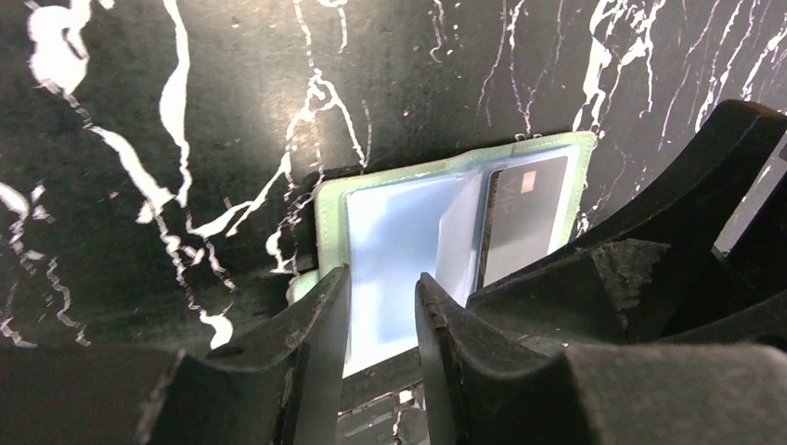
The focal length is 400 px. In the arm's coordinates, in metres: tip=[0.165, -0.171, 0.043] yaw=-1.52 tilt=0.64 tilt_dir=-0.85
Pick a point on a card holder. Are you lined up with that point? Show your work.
Card holder: at (408, 218)
Going straight down, the gripper lands at: (352, 245)
Gap right in the image ≈ 0.027 m
Gap up in the image ≈ 0.007 m
Image right, in the arm's axes = (cos(yaw), sin(yaw)) = (cos(-1.52), sin(-1.52)) = (0.051, -0.999)
Image up, in the arm's axes = (-sin(yaw), cos(yaw)) = (0.999, 0.051)
Move = gap right × image right + gap up × image up = 0.027 × (0.051, -0.999) + 0.007 × (0.999, 0.051) = (0.008, -0.027) m
New position = tip + move = (0.165, -0.171) + (0.008, -0.027) = (0.173, -0.198) m
Distance to move = √(0.008² + (-0.027)²) = 0.028 m
Lined up (within 0.02 m)? 0.028 ≥ 0.02, so no
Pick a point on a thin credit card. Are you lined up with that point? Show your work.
Thin credit card: at (525, 185)
Going straight down, the gripper lands at: (352, 245)
Gap right in the image ≈ 0.096 m
Gap up in the image ≈ 0.009 m
Image right, in the arm's axes = (cos(yaw), sin(yaw)) = (cos(-1.52), sin(-1.52)) = (0.051, -0.999)
Image up, in the arm's axes = (-sin(yaw), cos(yaw)) = (0.999, 0.051)
Move = gap right × image right + gap up × image up = 0.096 × (0.051, -0.999) + 0.009 × (0.999, 0.051) = (0.014, -0.095) m
New position = tip + move = (0.165, -0.171) + (0.014, -0.095) = (0.179, -0.266) m
Distance to move = √(0.014² + (-0.095)²) = 0.096 m
Lined up (within 0.02 m)? 0.096 ≥ 0.02, so no
